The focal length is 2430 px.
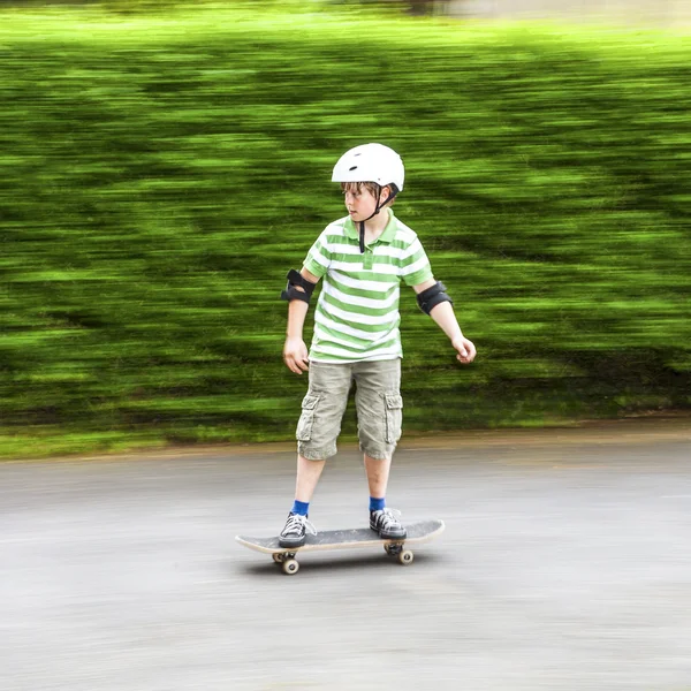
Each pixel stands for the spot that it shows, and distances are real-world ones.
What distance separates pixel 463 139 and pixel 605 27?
149 cm

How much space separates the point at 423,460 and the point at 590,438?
1.55 m

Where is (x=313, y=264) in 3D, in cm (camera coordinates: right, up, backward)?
(-13, 34, -1010)

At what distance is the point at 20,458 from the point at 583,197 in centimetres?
392

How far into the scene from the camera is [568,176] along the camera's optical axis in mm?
15430

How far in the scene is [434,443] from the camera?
50.1ft

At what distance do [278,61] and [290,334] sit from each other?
5.14 metres

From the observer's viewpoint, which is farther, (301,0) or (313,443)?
(301,0)

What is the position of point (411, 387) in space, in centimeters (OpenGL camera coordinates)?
(42, -27, -1544)

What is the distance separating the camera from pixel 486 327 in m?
15.3

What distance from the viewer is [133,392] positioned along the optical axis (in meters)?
15.0

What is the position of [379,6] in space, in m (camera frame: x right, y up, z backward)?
(0.23, 2.25, -16.17)

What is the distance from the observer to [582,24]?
1641cm

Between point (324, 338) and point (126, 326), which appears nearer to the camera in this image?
point (324, 338)

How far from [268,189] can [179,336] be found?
41.6 inches

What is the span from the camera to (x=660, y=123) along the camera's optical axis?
610 inches

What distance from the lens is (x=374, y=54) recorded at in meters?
15.1

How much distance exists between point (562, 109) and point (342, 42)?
5.00 feet

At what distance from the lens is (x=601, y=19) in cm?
1997

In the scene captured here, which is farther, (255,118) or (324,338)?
(255,118)

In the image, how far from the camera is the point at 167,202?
14758mm
